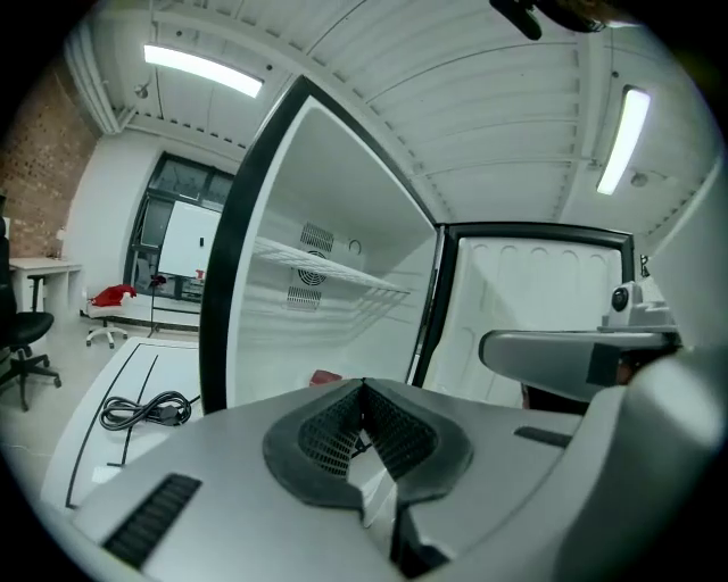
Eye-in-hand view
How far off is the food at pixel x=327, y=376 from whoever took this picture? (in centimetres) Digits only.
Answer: 35.3
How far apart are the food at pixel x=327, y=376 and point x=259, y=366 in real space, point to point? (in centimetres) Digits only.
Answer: 14.9
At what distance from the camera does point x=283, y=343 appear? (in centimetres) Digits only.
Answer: 36.5
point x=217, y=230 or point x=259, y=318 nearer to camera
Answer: point x=217, y=230
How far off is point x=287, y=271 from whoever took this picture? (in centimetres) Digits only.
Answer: 34.8
